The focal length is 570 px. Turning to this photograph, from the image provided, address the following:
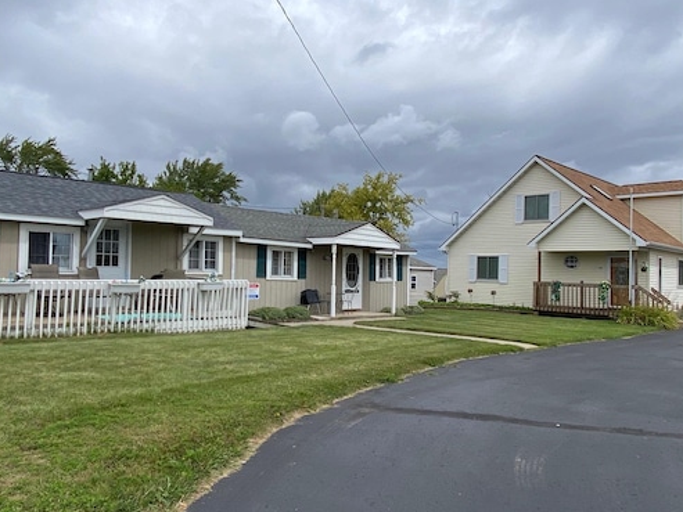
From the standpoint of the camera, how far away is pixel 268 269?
18.5 meters

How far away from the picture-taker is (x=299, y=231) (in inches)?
788

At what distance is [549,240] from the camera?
25.2 m

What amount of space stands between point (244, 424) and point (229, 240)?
12413 mm

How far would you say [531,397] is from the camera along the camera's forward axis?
728cm

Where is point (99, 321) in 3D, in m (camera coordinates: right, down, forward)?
(-5.17, 1.41, 12.02)

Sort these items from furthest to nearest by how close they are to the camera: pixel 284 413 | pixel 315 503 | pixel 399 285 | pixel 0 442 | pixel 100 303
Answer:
pixel 399 285
pixel 100 303
pixel 284 413
pixel 0 442
pixel 315 503

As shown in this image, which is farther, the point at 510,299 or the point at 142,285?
the point at 510,299

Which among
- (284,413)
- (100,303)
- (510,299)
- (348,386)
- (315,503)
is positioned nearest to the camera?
(315,503)

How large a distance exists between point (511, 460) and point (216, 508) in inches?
98.9

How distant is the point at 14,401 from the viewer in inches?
230

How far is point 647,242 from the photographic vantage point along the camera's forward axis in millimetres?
21936

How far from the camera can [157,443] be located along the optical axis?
15.6 feet

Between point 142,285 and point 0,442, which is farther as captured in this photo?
point 142,285

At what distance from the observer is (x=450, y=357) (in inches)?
411

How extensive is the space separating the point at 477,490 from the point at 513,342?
32.2 feet

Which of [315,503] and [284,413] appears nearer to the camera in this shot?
[315,503]

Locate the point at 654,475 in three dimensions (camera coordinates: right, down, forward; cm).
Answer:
(249, 175, 452)

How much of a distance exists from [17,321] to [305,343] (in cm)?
562

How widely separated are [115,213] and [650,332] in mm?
16558

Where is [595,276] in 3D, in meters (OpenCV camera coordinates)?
(11.19, 0.89, 25.05)

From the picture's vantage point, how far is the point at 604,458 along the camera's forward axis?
16.1ft

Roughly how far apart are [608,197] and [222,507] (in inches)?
1117
